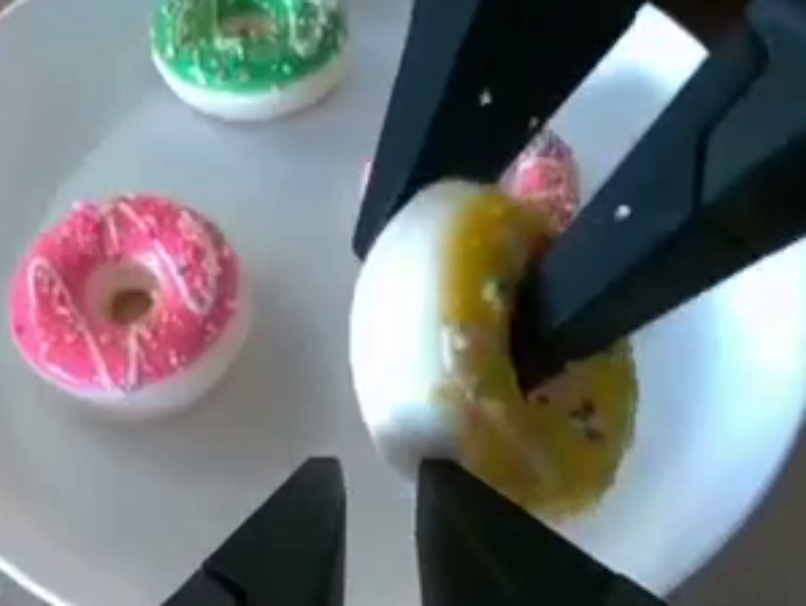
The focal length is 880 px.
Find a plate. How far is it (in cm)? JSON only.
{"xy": [98, 504], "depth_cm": 17.1}
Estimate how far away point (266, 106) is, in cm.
21.7
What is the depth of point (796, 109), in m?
0.09
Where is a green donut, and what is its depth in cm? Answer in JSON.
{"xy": [247, 31], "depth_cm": 22.0}
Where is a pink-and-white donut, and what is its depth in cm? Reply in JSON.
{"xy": [128, 288], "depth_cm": 18.7}
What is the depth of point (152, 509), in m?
0.17
